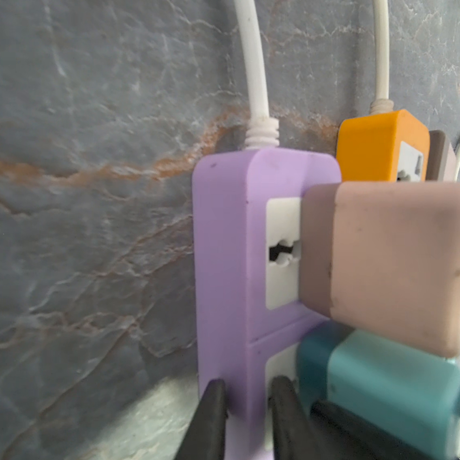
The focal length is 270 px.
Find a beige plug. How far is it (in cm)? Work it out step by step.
Position in the image: (396, 242)
Edge pixels: (394, 340), (398, 183)
Span in pixels = sqrt((398 - 394)^2 + (340 - 183)^2) = 157 px
Actual span ≈ 3.8 cm
Distance = focal length * actual span / span in pixels = 270 * 3.8 / 157 = 6.5 cm
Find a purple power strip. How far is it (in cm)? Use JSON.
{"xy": [245, 333], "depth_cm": 8.4}
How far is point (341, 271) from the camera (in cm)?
8.0
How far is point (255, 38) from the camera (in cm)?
9.7
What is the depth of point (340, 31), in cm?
14.5
